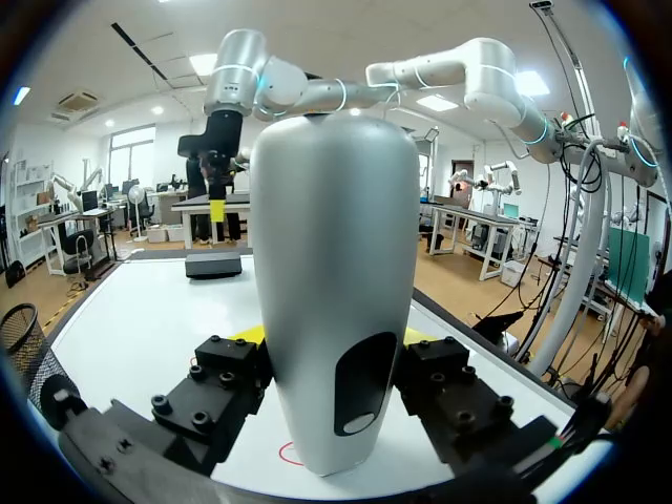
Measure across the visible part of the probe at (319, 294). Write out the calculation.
Physical size ≈ 5.5 cm
Edge pixels: (258, 294), (412, 294)
Apparent size = 412 − 258 = 154 px
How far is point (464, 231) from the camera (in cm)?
487.8
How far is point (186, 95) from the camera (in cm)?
252.6
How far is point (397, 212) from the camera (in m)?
0.064
